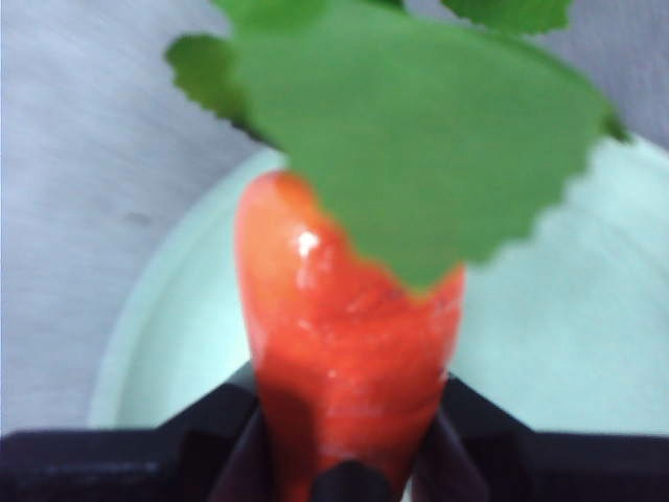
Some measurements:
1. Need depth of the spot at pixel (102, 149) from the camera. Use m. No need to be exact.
0.21m
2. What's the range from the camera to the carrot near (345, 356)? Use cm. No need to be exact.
7cm
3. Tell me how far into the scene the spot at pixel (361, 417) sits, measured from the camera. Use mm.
75mm
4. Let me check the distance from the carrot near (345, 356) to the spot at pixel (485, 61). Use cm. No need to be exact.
13cm
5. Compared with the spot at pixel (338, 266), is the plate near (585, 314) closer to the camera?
nope
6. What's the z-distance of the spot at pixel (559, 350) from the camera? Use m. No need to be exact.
0.14m
